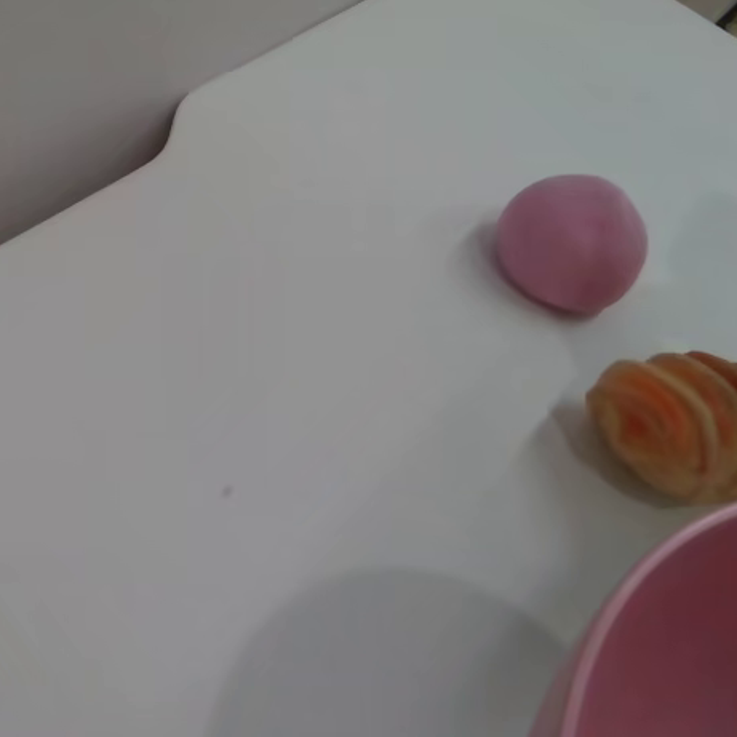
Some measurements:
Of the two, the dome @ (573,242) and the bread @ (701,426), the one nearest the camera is the bread.
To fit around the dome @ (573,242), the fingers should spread 2.5 inches.
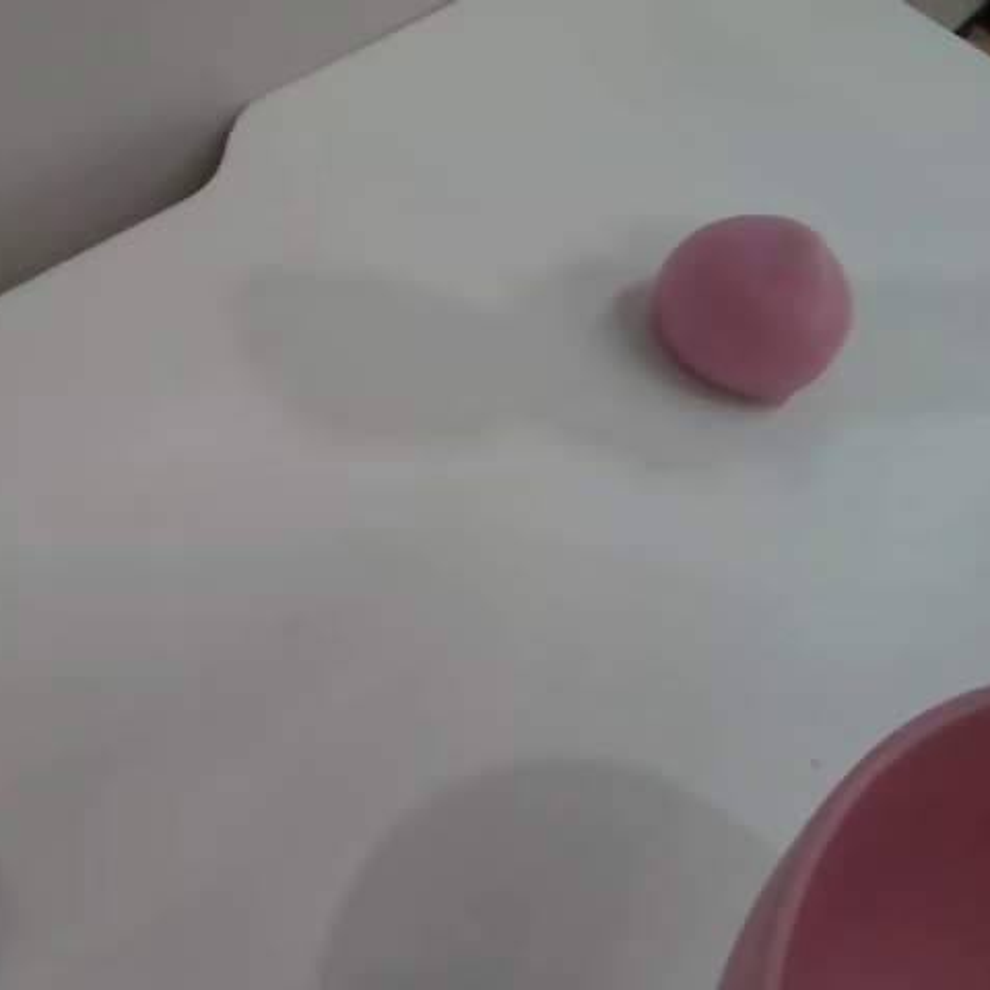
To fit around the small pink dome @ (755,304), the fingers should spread 2.5 inches.
